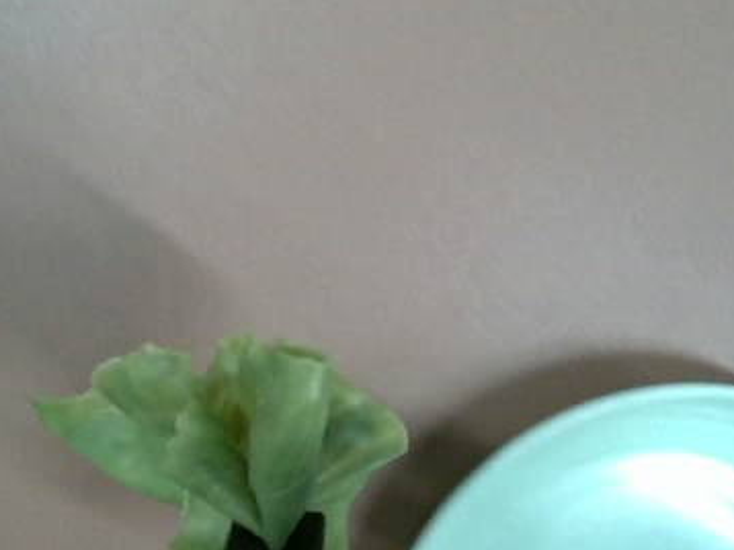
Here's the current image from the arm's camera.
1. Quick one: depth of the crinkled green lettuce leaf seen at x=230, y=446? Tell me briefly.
0.153 m, roughly.
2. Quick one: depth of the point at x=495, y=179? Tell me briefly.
0.265 m, roughly.
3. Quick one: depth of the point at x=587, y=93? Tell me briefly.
0.264 m, roughly.
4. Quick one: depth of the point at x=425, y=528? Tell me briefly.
0.275 m, roughly.
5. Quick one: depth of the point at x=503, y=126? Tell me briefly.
0.263 m, roughly.
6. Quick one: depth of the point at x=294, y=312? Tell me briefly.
0.263 m, roughly.
